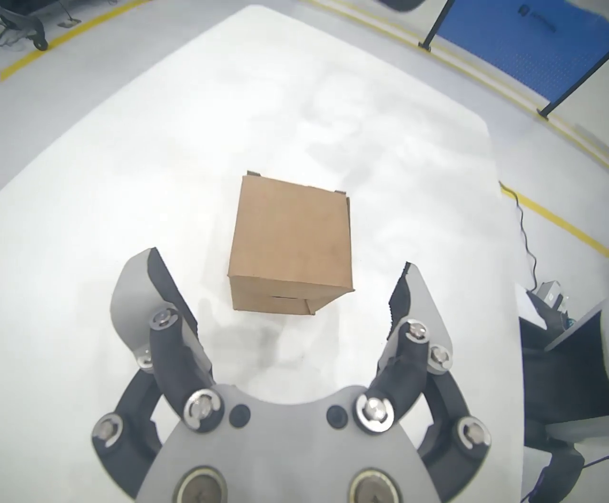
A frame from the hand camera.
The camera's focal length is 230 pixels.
Less than 0.7 m between the lens and the spot at column 387, row 85? (yes/no) Answer: yes
What's the camera's distance to the spot at column 404, row 14 in metres? Answer: roughly 1.998 m
Report the depth value at the spot at column 109, row 180. Give it in metres. Answer: roughly 0.220 m
Would you say the spot at column 55, row 69 is behind the spot at column 84, row 278, depth-wise, from the camera's view? (yes/no) Answer: yes
